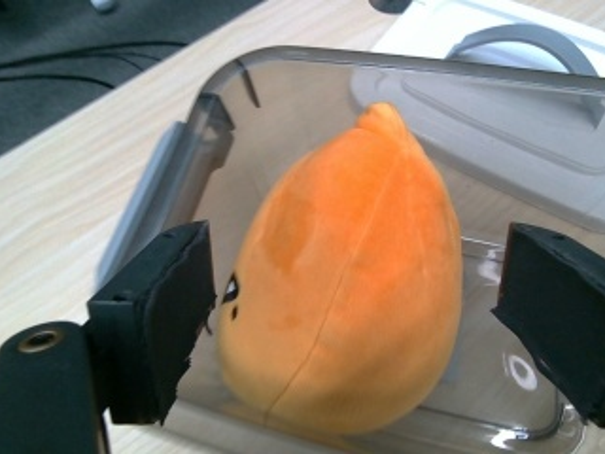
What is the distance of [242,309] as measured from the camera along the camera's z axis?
0.149 m

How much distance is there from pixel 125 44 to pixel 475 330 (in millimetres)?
1484

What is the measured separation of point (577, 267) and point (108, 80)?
1.478 m

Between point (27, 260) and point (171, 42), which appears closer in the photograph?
point (27, 260)

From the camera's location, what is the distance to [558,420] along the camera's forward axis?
0.728 feet

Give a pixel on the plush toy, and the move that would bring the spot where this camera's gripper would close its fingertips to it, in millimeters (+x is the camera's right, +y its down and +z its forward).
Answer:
(346, 284), offset (0, 12, 28)

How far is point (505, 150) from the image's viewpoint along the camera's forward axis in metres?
0.299

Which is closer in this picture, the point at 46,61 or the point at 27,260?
the point at 27,260

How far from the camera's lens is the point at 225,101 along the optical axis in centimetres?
19.1

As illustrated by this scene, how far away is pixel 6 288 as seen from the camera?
11.90 inches

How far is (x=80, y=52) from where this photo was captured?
1386mm

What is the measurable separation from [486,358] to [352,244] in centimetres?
15.1

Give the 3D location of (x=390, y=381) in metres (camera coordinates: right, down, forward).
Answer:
(0.030, 0.053, 0.138)

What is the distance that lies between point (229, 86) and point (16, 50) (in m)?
1.644

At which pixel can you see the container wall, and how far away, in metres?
(488,80), 0.174 metres

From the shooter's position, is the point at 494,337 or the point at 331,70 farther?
the point at 494,337

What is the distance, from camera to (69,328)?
0.067 meters

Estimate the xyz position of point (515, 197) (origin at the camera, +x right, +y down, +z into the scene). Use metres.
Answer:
(0.150, -0.021, 0.282)

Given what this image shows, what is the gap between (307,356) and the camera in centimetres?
13.5
